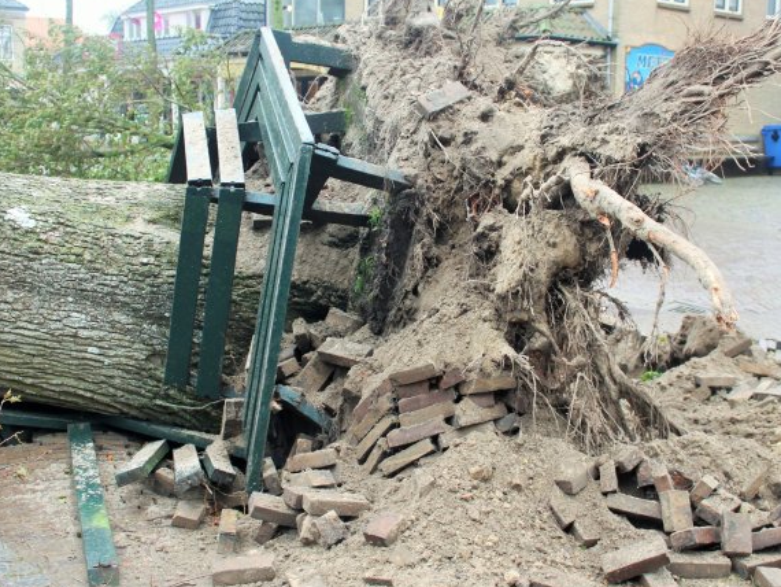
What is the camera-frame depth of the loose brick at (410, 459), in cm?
530.1
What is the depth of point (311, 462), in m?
5.504
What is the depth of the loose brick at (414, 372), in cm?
544.5
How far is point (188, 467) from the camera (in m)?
5.582
